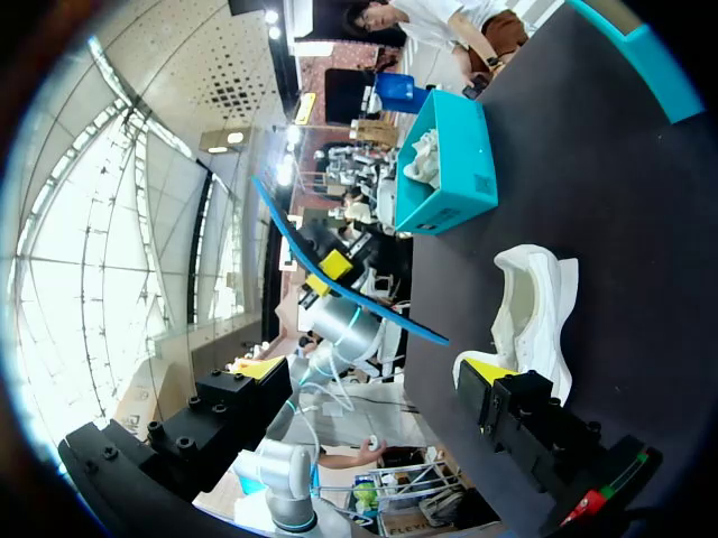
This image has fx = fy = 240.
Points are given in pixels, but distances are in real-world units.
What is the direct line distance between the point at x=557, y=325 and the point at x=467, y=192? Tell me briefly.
Roughly 0.30 m.

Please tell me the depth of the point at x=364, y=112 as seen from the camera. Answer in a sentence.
It's about 5.53 m away.

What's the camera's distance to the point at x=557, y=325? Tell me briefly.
0.24 m.

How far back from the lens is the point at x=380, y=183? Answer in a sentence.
The camera is 4.50 m from the point at x=380, y=183.

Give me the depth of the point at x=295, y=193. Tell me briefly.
Roughly 6.74 m from the viewpoint.

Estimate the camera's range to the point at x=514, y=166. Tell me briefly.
About 0.37 m.

